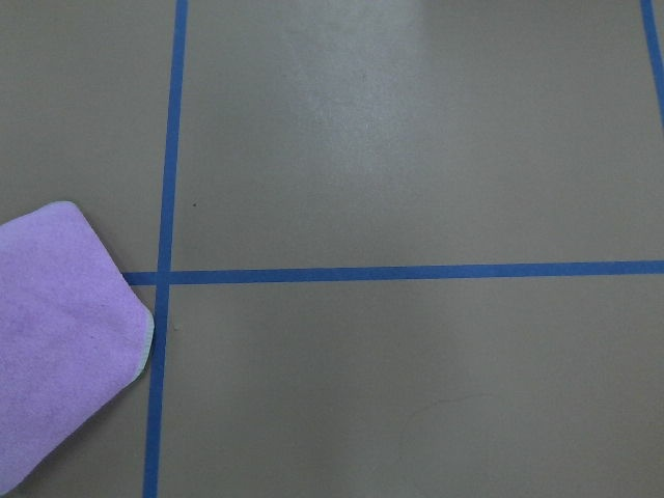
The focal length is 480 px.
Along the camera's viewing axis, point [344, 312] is 0.356 m out.
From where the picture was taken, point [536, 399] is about 0.342 m away.
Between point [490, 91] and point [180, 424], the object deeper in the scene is point [490, 91].
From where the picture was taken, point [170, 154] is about 0.383 m away.
